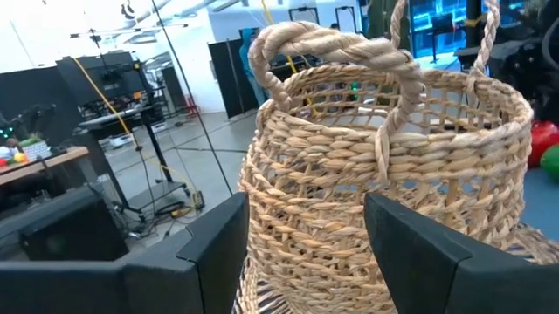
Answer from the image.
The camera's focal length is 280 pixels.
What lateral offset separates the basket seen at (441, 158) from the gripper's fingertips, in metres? It comes to 0.097 m to the right.
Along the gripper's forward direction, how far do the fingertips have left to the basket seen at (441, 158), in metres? About 0.081 m.
